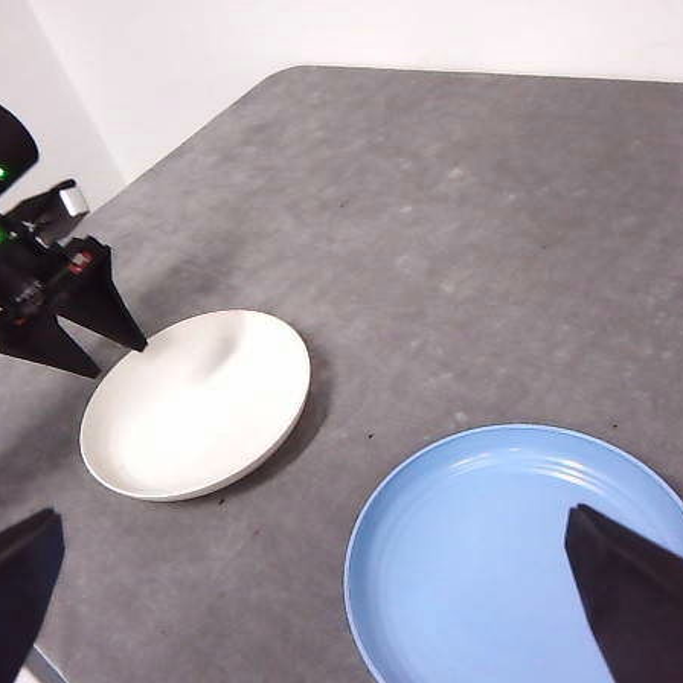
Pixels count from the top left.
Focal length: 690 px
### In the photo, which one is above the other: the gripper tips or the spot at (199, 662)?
The gripper tips.

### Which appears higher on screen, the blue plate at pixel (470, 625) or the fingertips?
The fingertips.

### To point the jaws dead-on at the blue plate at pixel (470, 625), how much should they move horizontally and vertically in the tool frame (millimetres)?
88mm right, 209mm down.

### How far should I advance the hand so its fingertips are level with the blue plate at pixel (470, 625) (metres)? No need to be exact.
0.21m.

